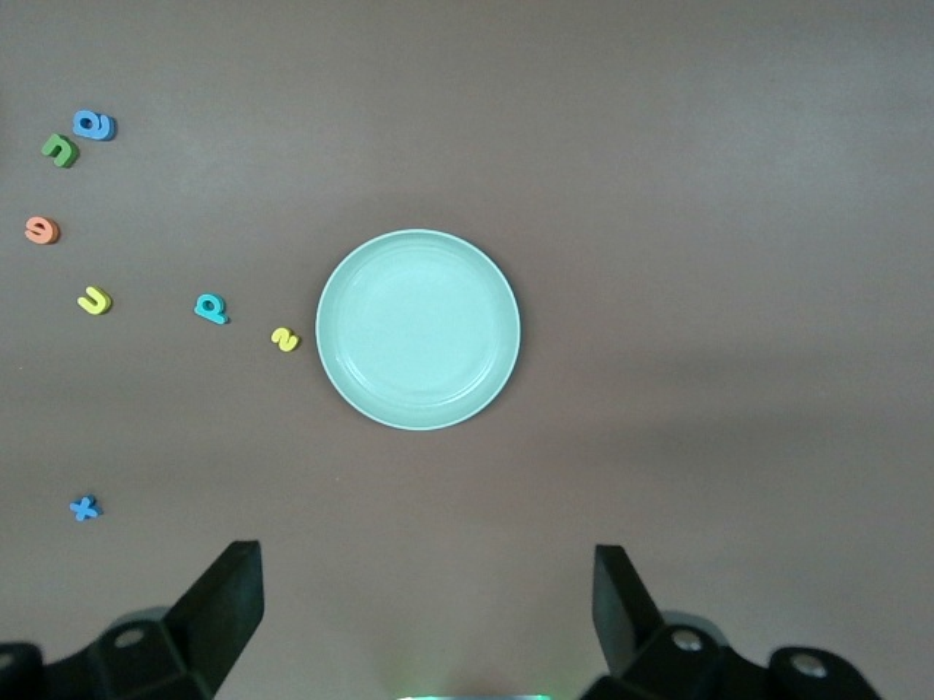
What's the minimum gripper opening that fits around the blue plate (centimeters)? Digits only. 19.8
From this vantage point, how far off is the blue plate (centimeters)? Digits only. 56.7
